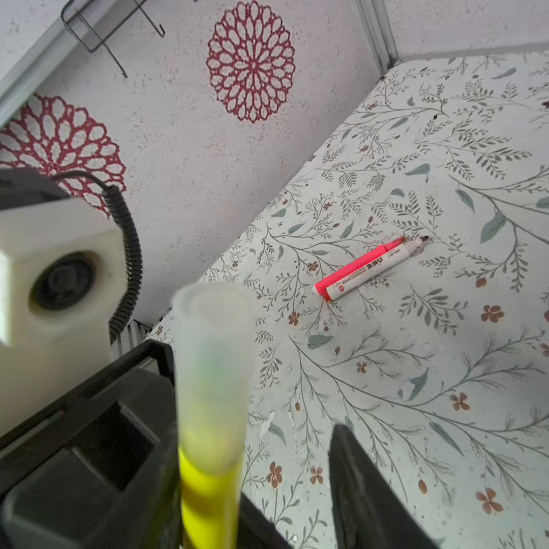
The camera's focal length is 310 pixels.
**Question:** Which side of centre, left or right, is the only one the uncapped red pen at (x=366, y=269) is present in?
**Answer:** Right.

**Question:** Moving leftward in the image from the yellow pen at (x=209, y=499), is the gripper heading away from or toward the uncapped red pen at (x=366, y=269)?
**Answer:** Away from.

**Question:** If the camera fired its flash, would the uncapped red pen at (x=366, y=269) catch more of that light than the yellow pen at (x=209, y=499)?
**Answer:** No.

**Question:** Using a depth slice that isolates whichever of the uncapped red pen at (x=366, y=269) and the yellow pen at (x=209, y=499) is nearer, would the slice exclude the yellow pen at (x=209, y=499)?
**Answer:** No.

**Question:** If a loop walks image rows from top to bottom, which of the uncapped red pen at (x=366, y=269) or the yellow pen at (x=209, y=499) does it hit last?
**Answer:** The yellow pen.

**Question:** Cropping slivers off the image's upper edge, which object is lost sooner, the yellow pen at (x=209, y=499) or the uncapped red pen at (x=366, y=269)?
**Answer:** The uncapped red pen.

